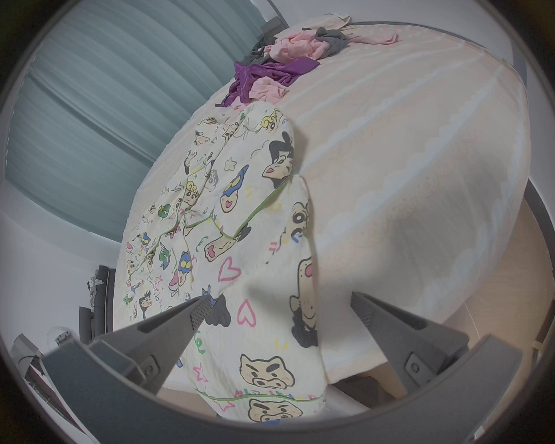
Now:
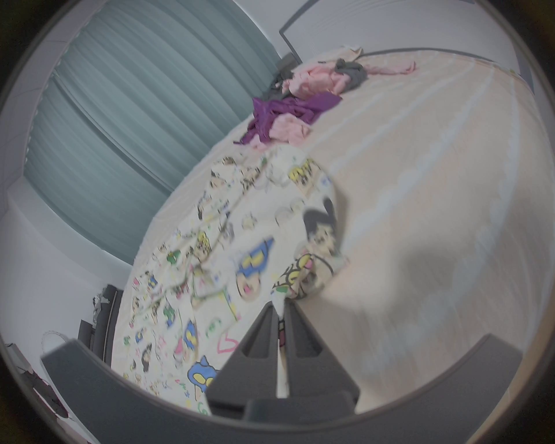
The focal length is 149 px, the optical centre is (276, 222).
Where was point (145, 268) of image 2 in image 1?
[137, 232]
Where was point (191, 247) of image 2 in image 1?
[180, 198]
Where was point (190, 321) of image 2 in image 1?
[183, 252]
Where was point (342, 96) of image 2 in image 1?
[320, 61]
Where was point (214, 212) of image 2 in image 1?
[200, 164]
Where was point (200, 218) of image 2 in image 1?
[187, 172]
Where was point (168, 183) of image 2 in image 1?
[152, 156]
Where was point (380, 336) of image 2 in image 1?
[324, 223]
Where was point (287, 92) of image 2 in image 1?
[267, 57]
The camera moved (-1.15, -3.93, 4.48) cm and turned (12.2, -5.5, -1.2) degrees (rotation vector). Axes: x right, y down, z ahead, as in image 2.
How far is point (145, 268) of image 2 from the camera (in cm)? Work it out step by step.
In image 1: (137, 232)
Lens distortion: too large to triangulate
Depth: about 44.0 cm
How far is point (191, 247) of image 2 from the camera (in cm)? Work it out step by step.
In image 1: (180, 198)
Lens distortion: too large to triangulate
Depth: about 25.5 cm
